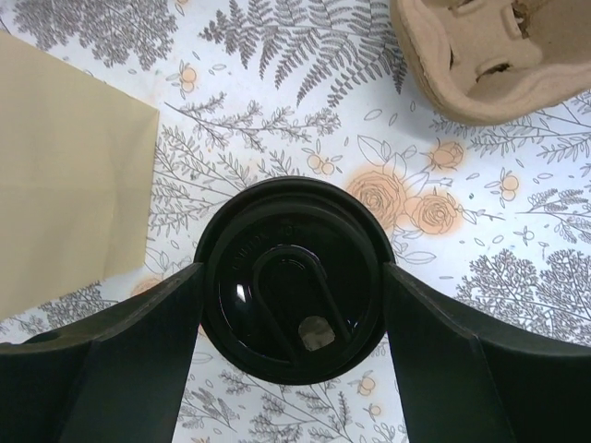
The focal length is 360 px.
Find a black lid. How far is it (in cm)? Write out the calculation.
Position in the image: (294, 253)
Opposite edges: (279, 382), (303, 178)
Size in pixels = sqrt((303 - 279)^2 + (382 - 178)^2) = 205 px
Physical size ≈ 8.7 cm
Depth = focal length * physical size / size in pixels = 360 * 8.7 / 205 = 15.3 cm
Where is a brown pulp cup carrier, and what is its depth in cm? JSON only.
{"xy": [493, 62], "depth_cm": 21.2}
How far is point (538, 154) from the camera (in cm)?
23.3
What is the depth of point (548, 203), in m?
0.235
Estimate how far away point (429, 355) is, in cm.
9.5
